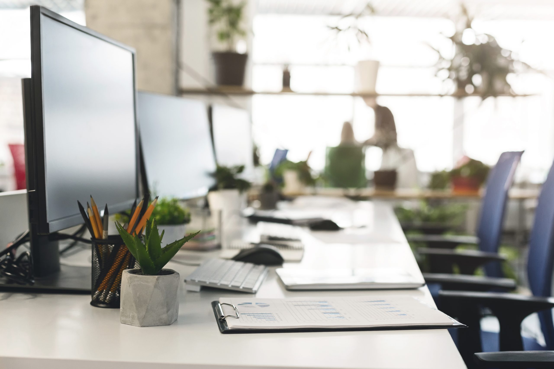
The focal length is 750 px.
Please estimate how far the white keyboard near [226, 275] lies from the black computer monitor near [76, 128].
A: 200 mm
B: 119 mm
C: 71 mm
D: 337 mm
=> D
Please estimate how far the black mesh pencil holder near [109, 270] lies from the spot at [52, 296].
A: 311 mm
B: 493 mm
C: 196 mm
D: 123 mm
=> D
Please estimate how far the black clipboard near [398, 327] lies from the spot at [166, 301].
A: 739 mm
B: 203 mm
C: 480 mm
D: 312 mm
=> D
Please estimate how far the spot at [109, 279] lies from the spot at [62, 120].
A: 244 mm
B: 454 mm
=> A
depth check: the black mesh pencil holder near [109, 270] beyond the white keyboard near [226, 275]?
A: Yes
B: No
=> B
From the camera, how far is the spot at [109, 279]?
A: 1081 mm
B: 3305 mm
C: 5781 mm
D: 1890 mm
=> A
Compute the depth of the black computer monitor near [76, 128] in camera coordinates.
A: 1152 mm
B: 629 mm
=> A
